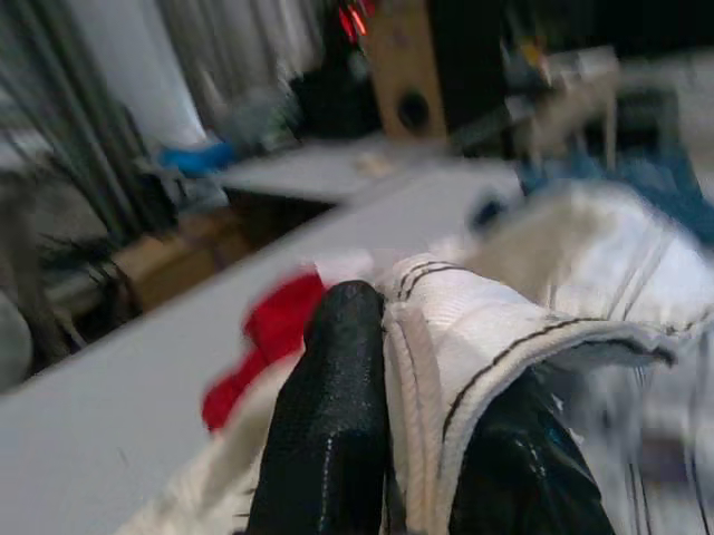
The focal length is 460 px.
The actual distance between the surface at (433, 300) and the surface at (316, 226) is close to 79 cm.
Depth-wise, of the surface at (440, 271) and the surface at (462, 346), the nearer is the surface at (462, 346).
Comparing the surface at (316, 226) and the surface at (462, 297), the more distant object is the surface at (316, 226).
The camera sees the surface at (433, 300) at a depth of 8 cm.
